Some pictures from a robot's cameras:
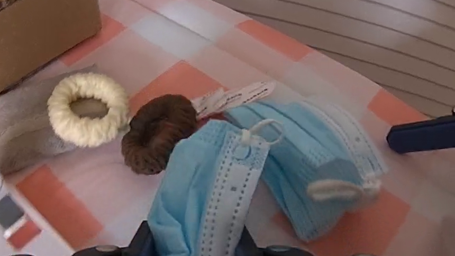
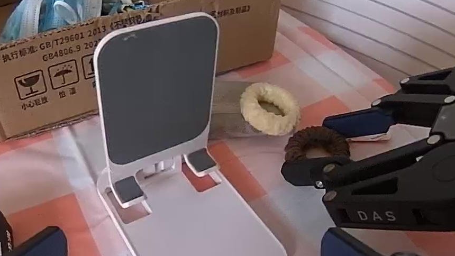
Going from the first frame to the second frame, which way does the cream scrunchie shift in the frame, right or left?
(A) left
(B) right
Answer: (B) right
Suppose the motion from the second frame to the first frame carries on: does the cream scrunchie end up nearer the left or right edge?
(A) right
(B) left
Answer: (B) left
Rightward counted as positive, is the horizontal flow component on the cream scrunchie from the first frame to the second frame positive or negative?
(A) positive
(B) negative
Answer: (A) positive
